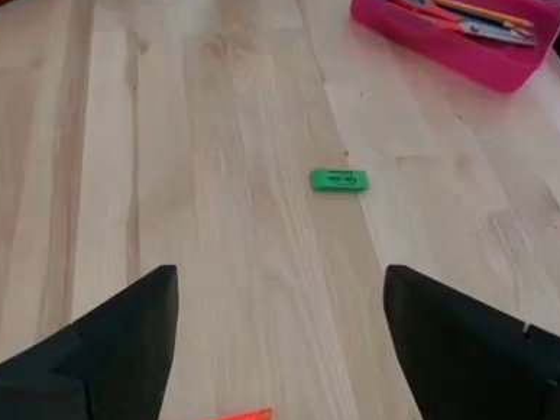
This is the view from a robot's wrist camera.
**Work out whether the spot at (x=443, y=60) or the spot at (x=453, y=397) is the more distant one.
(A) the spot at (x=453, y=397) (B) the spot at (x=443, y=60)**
(B)

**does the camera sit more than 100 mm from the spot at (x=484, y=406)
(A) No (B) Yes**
(A)

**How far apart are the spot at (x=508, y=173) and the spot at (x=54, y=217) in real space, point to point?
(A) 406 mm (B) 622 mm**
(A)

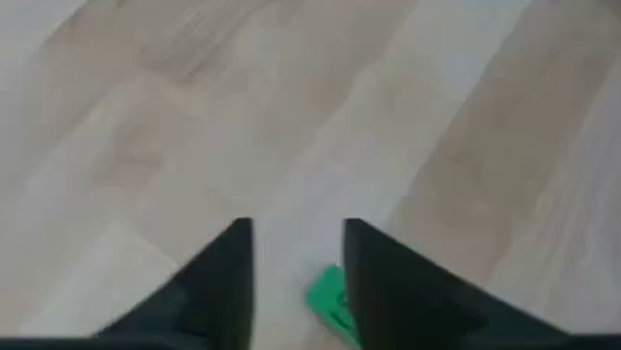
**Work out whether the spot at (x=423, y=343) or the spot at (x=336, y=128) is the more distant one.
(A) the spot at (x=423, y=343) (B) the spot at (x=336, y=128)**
(B)

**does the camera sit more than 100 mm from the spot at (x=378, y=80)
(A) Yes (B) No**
(A)

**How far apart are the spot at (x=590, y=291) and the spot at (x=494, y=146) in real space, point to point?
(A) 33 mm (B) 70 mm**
(B)

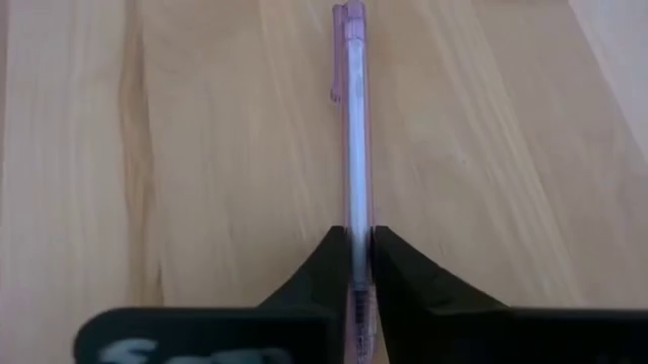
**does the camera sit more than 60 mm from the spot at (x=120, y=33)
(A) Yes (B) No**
(A)

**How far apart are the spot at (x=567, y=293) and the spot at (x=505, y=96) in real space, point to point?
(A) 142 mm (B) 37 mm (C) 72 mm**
(C)

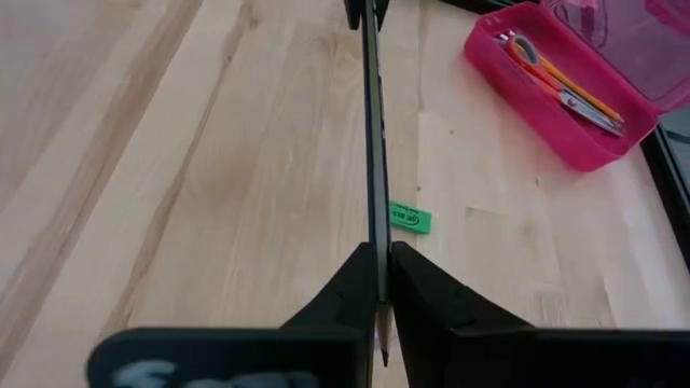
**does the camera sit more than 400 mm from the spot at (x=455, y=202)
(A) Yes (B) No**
(B)

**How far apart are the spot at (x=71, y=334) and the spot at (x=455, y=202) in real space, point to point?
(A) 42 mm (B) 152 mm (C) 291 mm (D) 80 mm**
(C)

